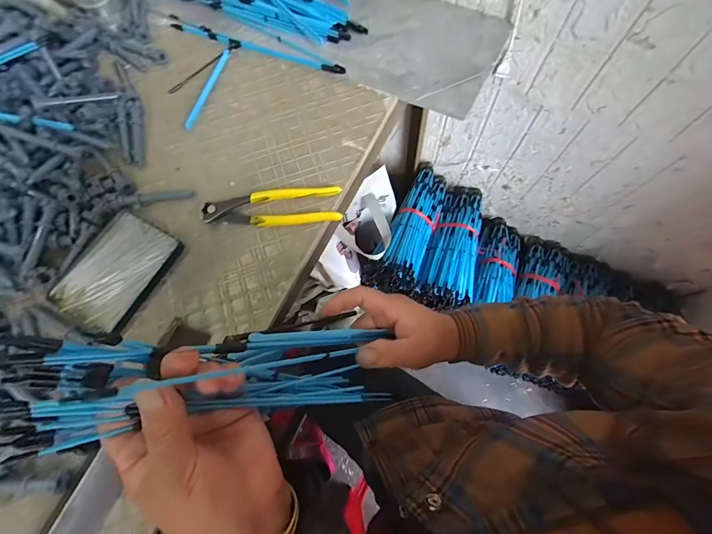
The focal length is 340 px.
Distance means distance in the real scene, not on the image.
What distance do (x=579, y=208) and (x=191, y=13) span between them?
32.49 inches

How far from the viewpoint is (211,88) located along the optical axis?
0.476 m

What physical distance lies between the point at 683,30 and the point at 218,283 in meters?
0.636

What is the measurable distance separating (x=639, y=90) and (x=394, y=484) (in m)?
0.626

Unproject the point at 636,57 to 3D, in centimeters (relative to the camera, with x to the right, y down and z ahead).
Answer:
(38.4, -28.7, 43.8)

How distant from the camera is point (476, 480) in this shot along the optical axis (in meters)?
0.243

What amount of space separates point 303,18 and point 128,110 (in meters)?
0.277

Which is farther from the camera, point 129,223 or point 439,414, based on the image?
point 439,414

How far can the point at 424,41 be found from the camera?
0.470 m

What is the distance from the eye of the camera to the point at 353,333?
0.299 m

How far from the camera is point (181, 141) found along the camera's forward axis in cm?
45.1

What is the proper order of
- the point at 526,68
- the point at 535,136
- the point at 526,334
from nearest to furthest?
the point at 526,334
the point at 526,68
the point at 535,136

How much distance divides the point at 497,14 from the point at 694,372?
20.14 inches

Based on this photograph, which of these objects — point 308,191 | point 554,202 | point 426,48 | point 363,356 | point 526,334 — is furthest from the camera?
point 554,202

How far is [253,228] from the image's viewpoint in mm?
408

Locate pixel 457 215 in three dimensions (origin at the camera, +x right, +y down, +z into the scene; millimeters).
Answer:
(250, -129, 816)

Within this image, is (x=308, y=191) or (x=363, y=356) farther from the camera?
(x=308, y=191)

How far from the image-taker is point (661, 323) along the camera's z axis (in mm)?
285

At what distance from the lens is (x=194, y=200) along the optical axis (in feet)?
1.388

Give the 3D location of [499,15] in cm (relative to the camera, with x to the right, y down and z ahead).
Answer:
(21.1, -36.9, 47.5)

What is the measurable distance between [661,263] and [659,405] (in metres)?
0.731

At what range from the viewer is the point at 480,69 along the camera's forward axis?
458mm
